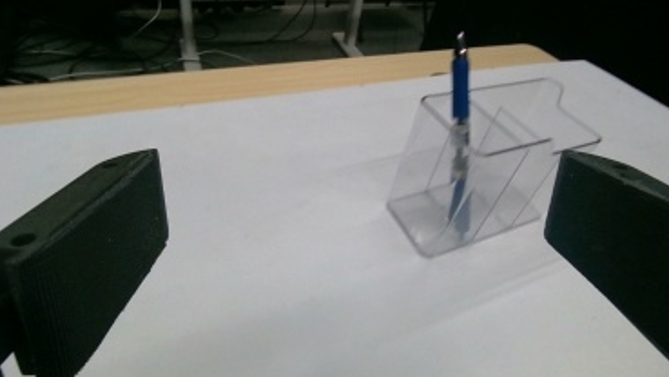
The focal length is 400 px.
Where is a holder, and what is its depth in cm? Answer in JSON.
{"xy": [506, 187], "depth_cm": 25.9}
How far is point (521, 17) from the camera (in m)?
1.317
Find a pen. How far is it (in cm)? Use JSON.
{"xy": [461, 86], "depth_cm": 25.8}
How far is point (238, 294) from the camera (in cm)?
25.0
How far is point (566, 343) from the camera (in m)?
0.250
